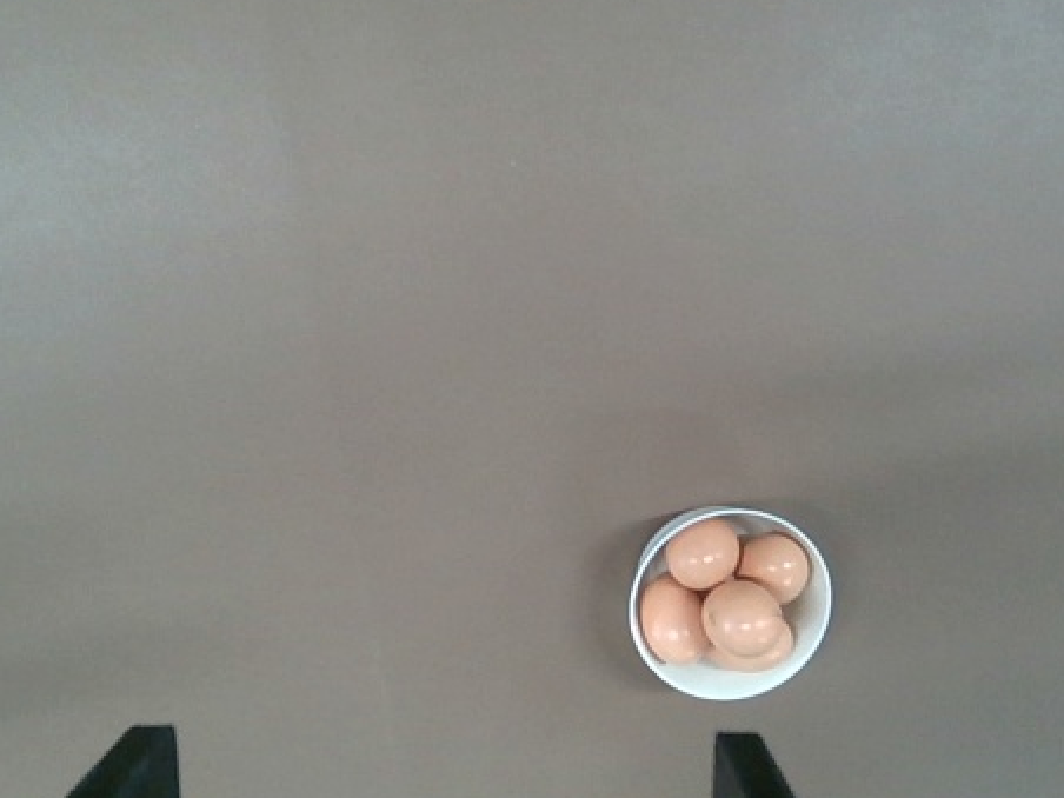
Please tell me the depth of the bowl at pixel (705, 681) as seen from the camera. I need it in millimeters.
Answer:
534 millimeters
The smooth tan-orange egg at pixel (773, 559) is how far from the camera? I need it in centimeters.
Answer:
52.2 centimeters
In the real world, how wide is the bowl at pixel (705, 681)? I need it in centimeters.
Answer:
11.6 centimeters
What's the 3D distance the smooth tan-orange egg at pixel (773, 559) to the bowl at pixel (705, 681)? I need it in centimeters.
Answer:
8.3 centimeters
